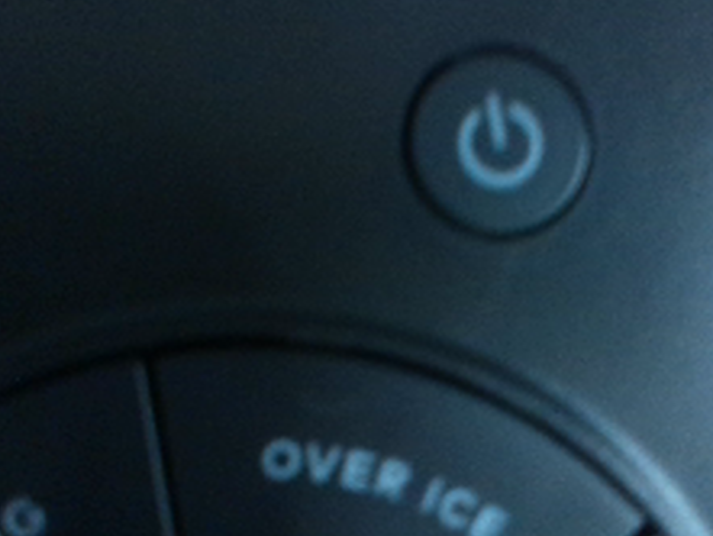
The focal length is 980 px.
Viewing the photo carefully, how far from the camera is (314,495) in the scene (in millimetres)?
60

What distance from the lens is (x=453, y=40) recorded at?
2.45 inches

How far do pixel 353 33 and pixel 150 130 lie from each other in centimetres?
1.4

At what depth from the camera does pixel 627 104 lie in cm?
6.4

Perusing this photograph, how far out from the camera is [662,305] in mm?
64

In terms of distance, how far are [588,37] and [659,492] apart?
30 mm

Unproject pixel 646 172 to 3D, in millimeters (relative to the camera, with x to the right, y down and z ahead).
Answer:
(19, -6, 64)

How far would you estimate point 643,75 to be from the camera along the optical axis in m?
0.06

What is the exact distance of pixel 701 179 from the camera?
0.211 ft

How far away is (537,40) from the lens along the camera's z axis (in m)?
0.06

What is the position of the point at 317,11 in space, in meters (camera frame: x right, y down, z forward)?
(-0.002, -0.016, 0.061)

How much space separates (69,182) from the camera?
5.9cm

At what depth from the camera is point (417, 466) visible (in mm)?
60

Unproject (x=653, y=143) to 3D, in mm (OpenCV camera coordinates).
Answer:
(19, -8, 64)

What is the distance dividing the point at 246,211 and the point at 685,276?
29 millimetres

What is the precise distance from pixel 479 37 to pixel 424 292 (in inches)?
0.65
